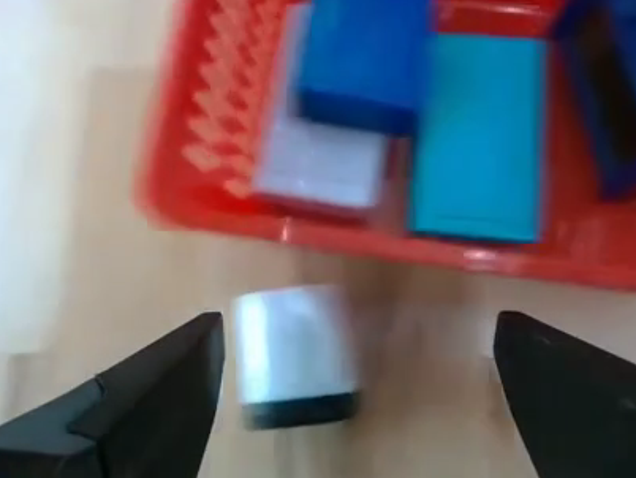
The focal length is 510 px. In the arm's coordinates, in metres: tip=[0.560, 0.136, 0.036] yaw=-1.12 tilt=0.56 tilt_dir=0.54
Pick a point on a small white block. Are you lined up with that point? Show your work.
Small white block: pixel (290, 358)
Spot straight below the gripper: (358, 336)
Error right in the picture ~ -0.016 m
Error up in the picture ~ -0.006 m
Picture right, in the arm's axes = (cos(yaw), sin(yaw)) = (cos(-1.12), sin(-1.12)) = (0.436, -0.900)
Picture up, in the arm's axes = (-sin(yaw), cos(yaw)) = (0.900, 0.436)
Move = error right * picture right + error up * picture up = -0.016 * (0.436, -0.900) + (-0.006) * (0.900, 0.436) = (-0.012, 0.012) m
Goal = tip + move = (0.560, 0.136) + (-0.012, 0.012) = (0.548, 0.148) m
Distance to move = sqrt((-0.012)**2 + 0.012**2) = 0.017 m
Lined up (within 0.02 m)? 0.017 < 0.02, so yes
